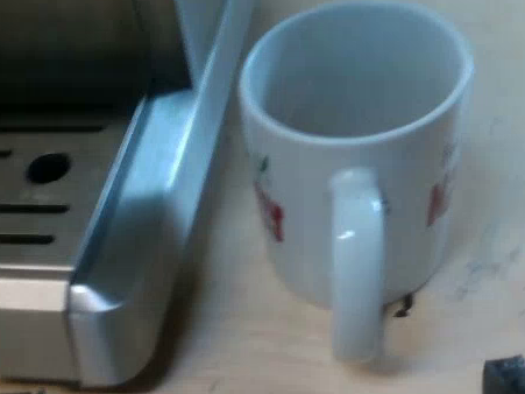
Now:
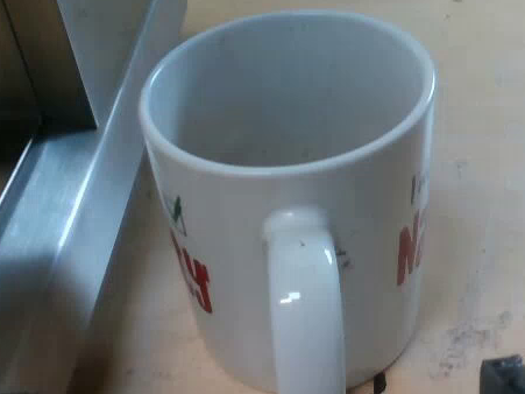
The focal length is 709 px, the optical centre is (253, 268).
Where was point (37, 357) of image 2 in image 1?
[155, 270]
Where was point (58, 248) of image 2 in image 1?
[167, 188]
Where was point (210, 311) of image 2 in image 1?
[281, 241]
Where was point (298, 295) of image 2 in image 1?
[352, 233]
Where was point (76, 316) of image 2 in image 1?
[177, 242]
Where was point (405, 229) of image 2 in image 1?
[436, 185]
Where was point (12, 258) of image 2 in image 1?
[134, 195]
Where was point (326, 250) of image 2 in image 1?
[375, 201]
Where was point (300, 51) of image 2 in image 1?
[362, 36]
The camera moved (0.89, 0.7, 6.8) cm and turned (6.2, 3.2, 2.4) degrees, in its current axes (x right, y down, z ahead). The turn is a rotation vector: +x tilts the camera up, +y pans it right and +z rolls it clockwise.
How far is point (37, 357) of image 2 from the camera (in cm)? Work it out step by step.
Same point in image 1: (155, 270)
Lens distortion: small
With the camera's turn undone = (155, 270) rotated by (-6.2, -3.2, -2.4) degrees = (115, 352)
Disparity in x = 115 - 37 = 78 px
Pixels from centre = 115 - 253 = -138 px
Depth = (focal length * move right - pixels from centre * move ahead) / disparity = (709 * 0.89 - (-138) * 6.8) / 78 = (631.01 - (-938.4)) / 78 = 1569.41 / 78 = 20.1 cm
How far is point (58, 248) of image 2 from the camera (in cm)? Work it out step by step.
Same point in image 1: (167, 188)
Lens distortion: small
With the camera's turn undone = (167, 188) rotated by (-6.2, -3.2, -2.4) degrees = (125, 269)
Disparity in x = 125 - 58 = 67 px
Pixels from centre = 125 - 253 = -128 px
Depth = (focal length * move right - pixels from centre * move ahead) / disparity = (709 * 0.89 - (-128) * 6.8) / 67 = (631.01 - (-870.4)) / 67 = 1501.41 / 67 = 22.4 cm
